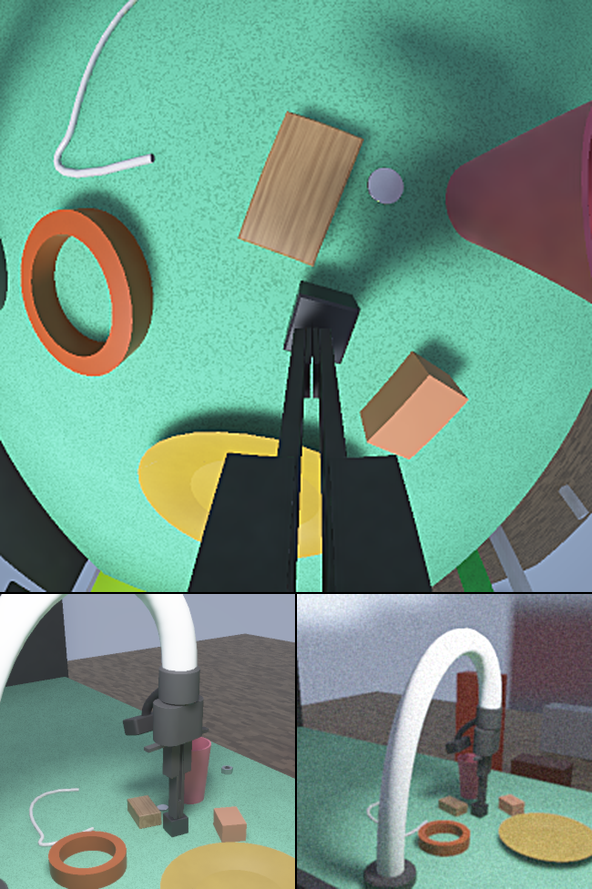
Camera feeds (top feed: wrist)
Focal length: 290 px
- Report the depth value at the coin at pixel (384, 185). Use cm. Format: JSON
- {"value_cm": 13.4}
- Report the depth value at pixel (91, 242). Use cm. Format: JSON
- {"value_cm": 12.5}
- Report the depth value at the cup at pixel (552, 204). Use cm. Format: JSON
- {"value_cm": 5.2}
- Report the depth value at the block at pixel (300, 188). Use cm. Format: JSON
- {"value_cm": 11.7}
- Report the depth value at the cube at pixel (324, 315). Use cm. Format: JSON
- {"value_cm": 12.6}
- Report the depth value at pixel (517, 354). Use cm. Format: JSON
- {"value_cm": 15.8}
